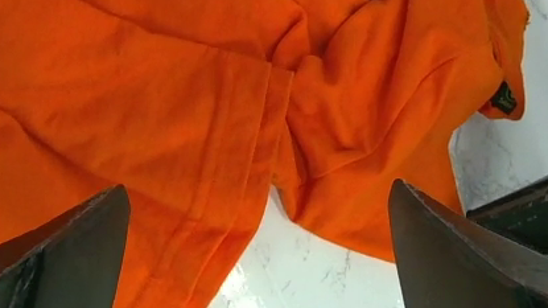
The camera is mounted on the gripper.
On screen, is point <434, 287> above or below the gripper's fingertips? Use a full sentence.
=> Point <434, 287> appears below the gripper's fingertips in the frame.
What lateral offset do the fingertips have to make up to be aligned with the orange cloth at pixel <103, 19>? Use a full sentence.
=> The TCP must translate sideways to align with the orange cloth at pixel <103, 19>, by 65mm to the left.
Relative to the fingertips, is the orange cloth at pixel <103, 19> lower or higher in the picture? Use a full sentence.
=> In the picture, the orange cloth at pixel <103, 19> appears higher than the fingertips.
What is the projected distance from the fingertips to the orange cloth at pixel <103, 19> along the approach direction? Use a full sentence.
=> In the pointing direction, the distance still to close between the jaws and the orange cloth at pixel <103, 19> is 95mm.
